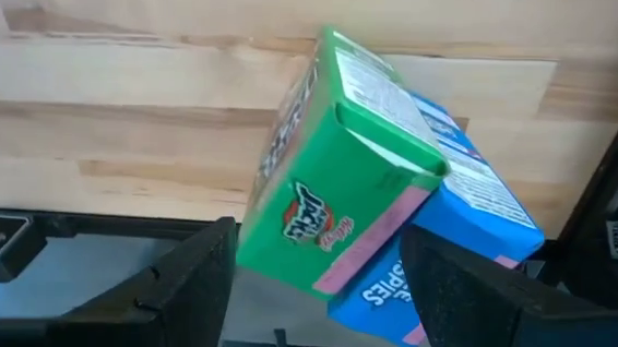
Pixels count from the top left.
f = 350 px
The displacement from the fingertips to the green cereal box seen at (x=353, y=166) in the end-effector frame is 9mm to the right, 23mm up and 1mm forward.
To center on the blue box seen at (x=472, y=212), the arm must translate right.
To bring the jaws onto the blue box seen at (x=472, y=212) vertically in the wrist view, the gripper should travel 9mm up.
